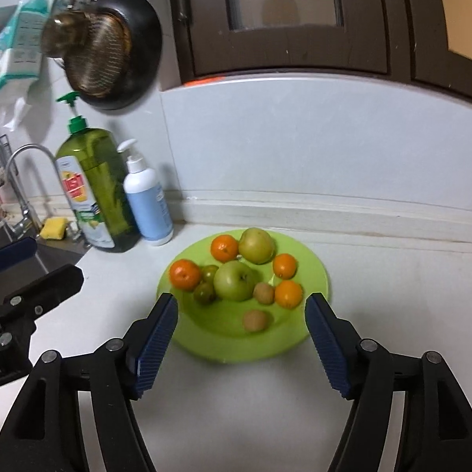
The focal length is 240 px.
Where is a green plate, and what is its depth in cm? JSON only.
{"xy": [210, 332], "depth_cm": 26.0}
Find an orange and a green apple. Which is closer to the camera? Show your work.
Orange: pixel (223, 248), depth ≈ 33.8 cm
Green apple: pixel (234, 279), depth ≈ 27.8 cm
Compare the depths: 27.8 < 33.8
Closer to the camera: green apple
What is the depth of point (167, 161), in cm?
41.6
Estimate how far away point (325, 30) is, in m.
0.27
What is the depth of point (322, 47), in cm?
29.2
